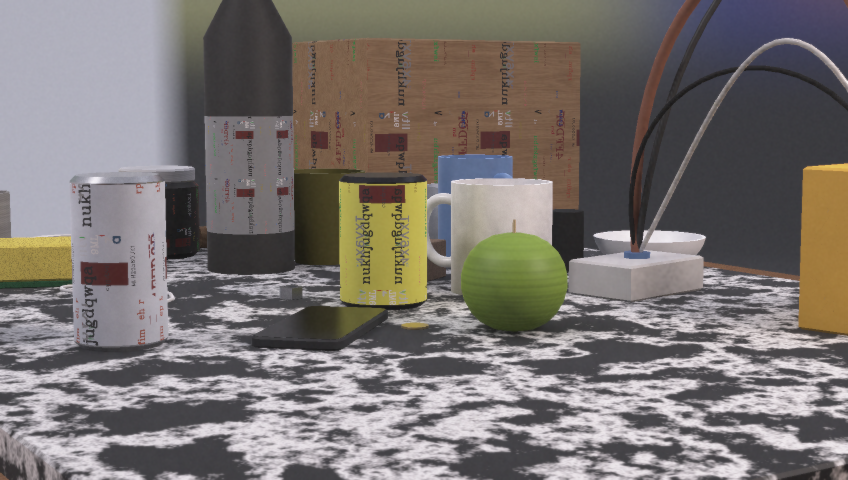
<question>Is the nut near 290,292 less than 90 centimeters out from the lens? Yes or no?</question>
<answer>no</answer>
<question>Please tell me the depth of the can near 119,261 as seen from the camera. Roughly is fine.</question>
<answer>94 centimeters</answer>
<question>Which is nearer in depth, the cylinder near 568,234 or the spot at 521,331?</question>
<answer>the spot at 521,331</answer>
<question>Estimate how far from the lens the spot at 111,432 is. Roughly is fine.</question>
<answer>73 centimeters</answer>
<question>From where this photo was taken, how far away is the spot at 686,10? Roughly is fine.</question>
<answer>114 centimeters</answer>
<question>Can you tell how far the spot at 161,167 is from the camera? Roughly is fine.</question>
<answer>148 centimeters</answer>
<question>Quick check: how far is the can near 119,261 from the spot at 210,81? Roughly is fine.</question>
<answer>43 centimeters</answer>
